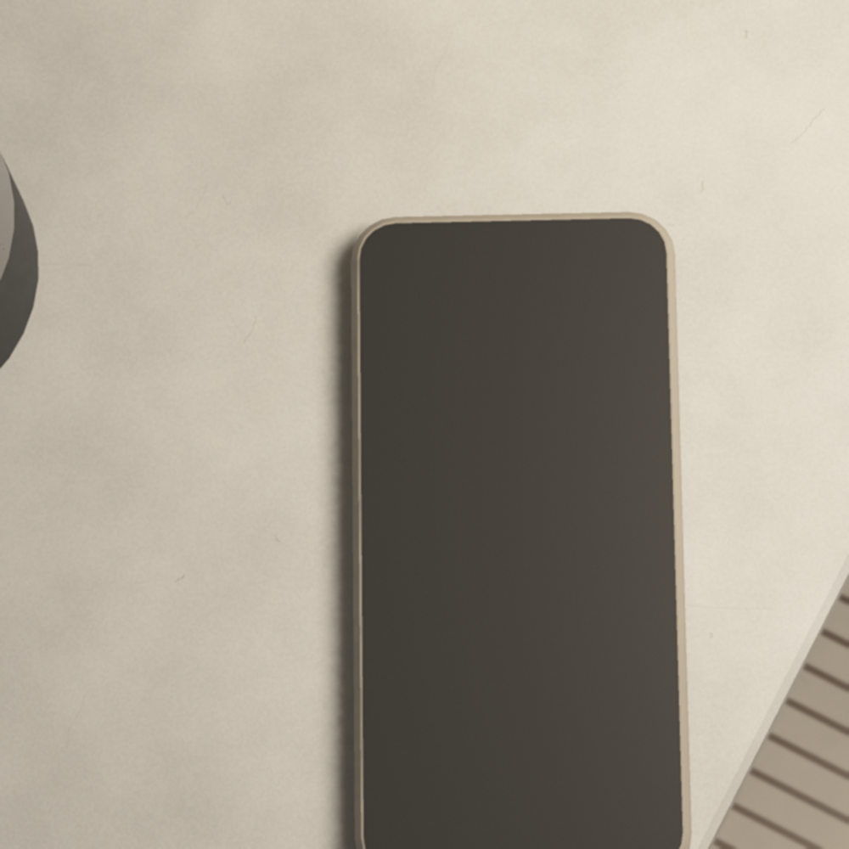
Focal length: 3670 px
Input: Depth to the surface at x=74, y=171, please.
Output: 33.8 inches.
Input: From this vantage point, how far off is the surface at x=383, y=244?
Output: 33.2 inches.
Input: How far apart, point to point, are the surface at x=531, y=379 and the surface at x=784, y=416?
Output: 2.3 inches.
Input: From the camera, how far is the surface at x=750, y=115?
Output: 33.7 inches.
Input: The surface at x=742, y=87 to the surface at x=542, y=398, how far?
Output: 3.6 inches.
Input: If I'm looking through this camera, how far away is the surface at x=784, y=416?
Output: 33.0 inches.
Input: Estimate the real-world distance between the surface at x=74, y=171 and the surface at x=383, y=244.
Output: 3.0 inches.
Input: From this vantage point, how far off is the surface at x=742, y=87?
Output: 33.7 inches.
